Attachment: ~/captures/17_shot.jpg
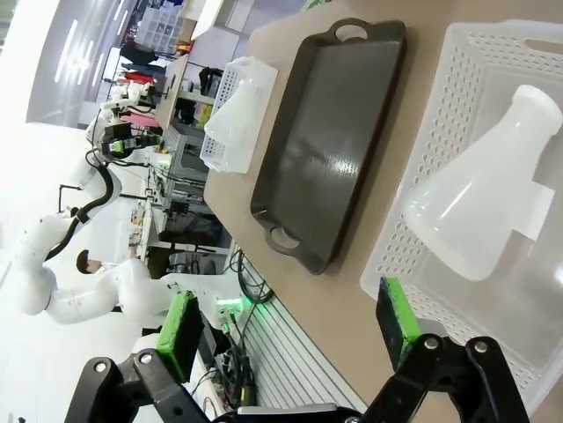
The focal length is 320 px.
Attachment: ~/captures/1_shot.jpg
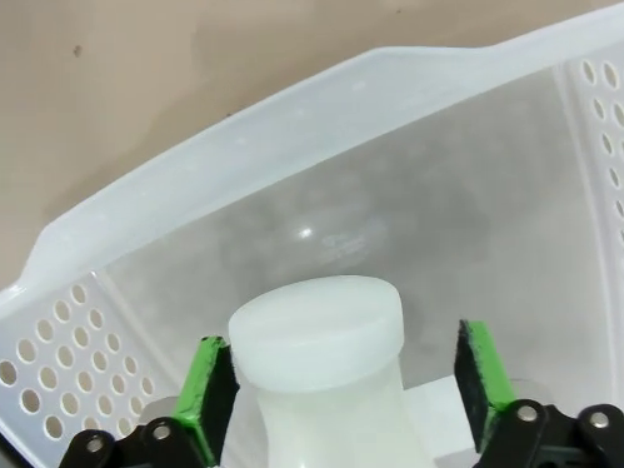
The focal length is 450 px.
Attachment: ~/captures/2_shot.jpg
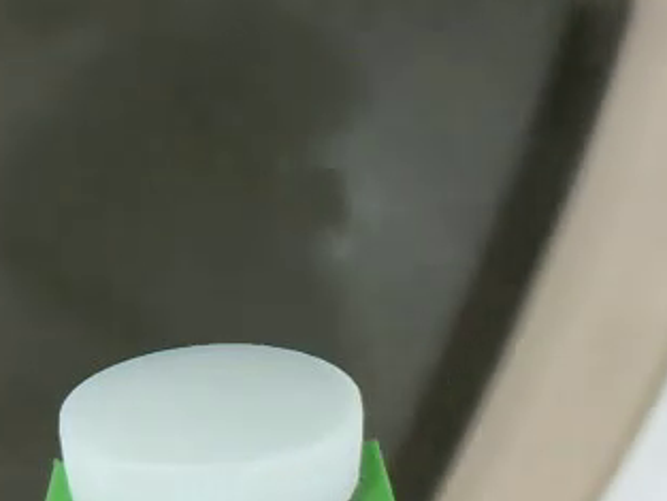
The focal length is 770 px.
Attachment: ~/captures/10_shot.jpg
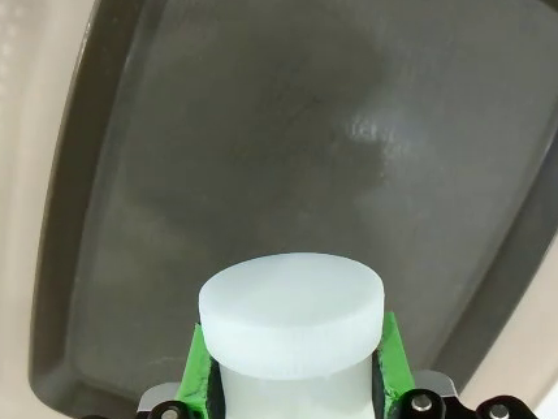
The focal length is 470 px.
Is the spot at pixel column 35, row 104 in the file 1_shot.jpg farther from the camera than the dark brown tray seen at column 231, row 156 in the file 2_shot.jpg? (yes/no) no
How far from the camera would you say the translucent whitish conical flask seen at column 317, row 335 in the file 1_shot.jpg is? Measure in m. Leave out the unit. 0.12
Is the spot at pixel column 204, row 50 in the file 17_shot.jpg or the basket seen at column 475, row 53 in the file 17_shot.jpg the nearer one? basket seen at column 475, row 53 in the file 17_shot.jpg
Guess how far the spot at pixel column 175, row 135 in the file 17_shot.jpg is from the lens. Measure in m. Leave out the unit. 2.44
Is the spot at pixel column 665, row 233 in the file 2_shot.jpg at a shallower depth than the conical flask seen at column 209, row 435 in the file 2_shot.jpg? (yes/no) no
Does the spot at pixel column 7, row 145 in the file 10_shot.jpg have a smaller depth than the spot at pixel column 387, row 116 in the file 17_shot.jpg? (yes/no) yes
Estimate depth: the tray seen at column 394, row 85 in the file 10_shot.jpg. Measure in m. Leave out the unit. 0.25
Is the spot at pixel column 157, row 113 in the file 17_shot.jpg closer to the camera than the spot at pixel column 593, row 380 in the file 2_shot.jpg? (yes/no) no
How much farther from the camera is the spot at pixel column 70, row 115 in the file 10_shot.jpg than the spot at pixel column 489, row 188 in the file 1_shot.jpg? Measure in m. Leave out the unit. 0.10
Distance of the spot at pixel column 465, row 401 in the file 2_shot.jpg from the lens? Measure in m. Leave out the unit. 0.36
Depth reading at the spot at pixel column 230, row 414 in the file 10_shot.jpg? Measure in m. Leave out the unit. 0.12
